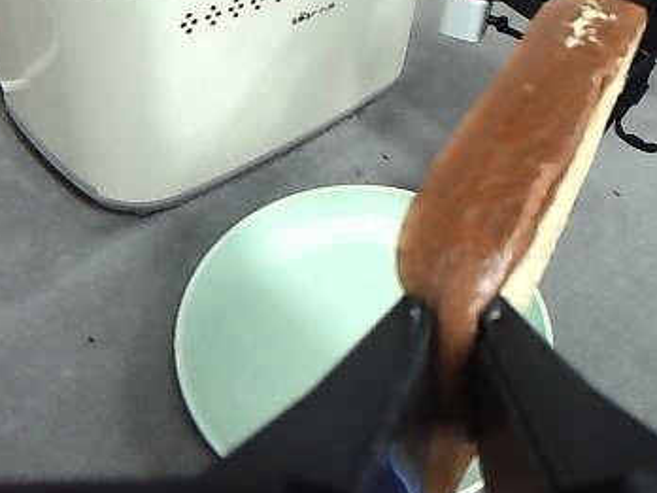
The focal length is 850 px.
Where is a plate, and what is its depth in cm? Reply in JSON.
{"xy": [297, 280], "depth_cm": 49.1}
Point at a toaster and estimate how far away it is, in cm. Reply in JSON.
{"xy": [197, 14], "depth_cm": 41.8}
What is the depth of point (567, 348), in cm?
50.3
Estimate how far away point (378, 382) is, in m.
0.097
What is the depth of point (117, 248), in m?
0.495
